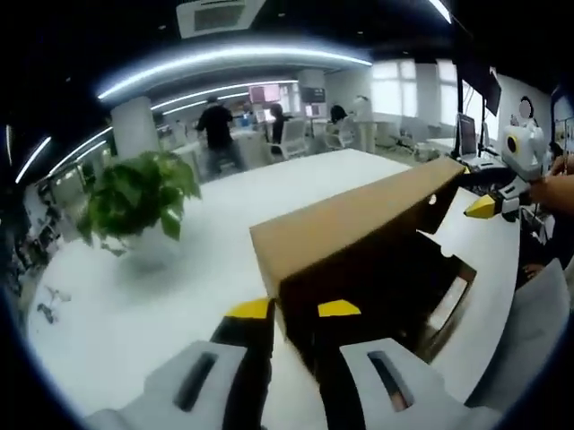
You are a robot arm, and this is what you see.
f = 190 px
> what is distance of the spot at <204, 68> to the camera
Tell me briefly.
3.20 m.
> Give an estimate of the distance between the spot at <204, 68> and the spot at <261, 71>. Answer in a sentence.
My estimate is 1.85 m.
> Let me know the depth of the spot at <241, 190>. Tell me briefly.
Approximately 0.78 m.
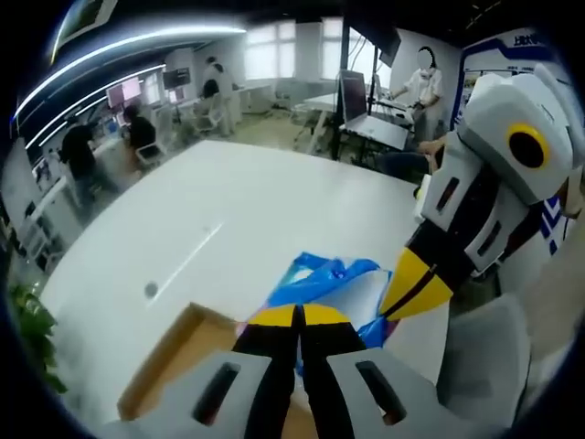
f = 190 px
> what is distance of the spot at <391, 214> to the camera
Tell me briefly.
0.49 m.
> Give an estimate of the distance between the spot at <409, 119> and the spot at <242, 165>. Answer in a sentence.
My estimate is 1.76 m.
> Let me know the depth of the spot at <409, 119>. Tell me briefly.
Approximately 1.53 m.
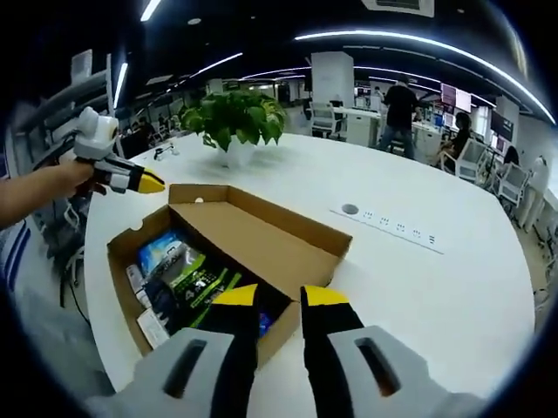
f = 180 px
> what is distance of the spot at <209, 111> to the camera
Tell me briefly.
0.48 m.
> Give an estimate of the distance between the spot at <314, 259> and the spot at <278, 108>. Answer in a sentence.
My estimate is 0.55 m.
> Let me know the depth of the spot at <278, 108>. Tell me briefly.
Approximately 0.59 m.
